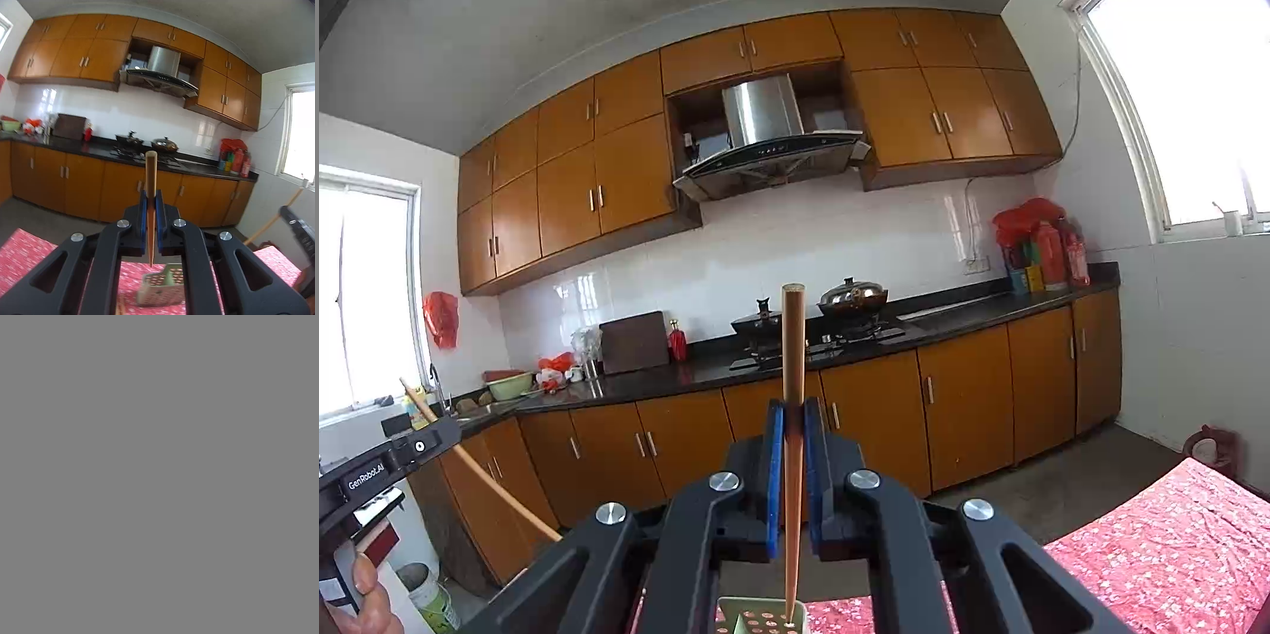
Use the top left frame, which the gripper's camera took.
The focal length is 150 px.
[INFO] point (x=124, y=252) range from camera (m): 0.06
[INFO] camera range to point (x=178, y=249) (m): 0.07
[INFO] less depth (point (x=84, y=208) vs point (x=222, y=118)): point (x=84, y=208)
[INFO] depth of point (x=67, y=139) (m): 1.44
[INFO] point (x=160, y=115) camera distance (m): 1.81
